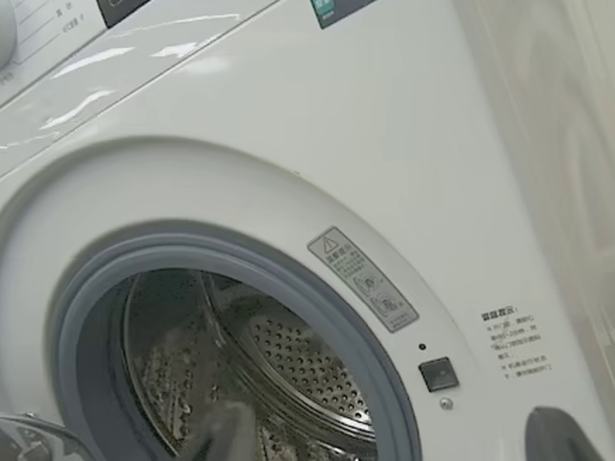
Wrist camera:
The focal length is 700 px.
**Question:** the depth at pixel (502, 191)?
**Answer:** Maybe 15.1 inches.

**Question:** Where in the image do you see the machine, and how far from the camera (in inches)?
**Answer:** (313, 158), 16.8 inches

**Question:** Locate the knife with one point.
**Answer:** There isn't a knife in this view.

**Question:** Looking at this photo, what's the depth of pixel (487, 433)?
**Answer:** Depth: 17.6 inches.

